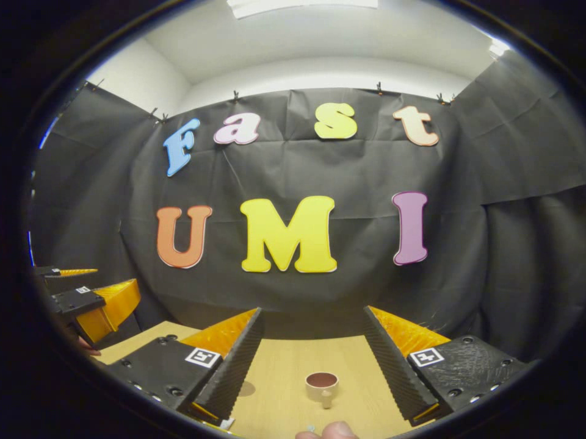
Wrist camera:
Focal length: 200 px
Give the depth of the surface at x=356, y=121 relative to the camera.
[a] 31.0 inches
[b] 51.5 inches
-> [a]
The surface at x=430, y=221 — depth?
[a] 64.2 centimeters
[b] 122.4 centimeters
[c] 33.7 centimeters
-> [a]
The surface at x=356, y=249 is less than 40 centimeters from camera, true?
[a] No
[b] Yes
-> [a]
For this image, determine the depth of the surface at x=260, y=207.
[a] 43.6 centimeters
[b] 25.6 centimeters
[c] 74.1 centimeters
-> [c]
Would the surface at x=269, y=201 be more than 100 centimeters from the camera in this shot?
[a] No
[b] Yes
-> [a]
